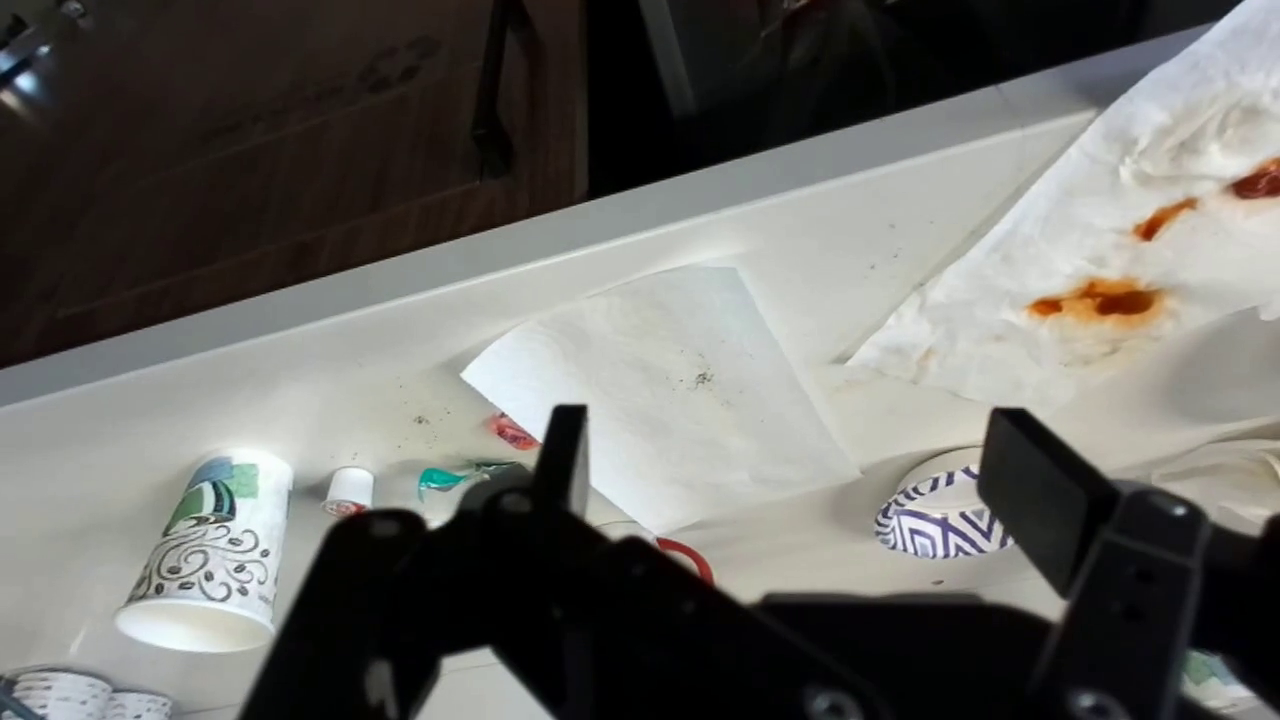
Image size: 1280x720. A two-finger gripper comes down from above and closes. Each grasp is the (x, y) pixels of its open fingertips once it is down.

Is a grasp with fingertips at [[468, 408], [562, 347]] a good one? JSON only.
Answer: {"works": false, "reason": "slips"}

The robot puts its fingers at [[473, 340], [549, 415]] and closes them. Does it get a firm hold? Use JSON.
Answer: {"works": true}

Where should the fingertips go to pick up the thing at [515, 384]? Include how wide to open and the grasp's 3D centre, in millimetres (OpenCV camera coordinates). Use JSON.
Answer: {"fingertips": [[456, 345], [553, 412]], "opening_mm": 86, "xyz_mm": [-84, 11, 451]}

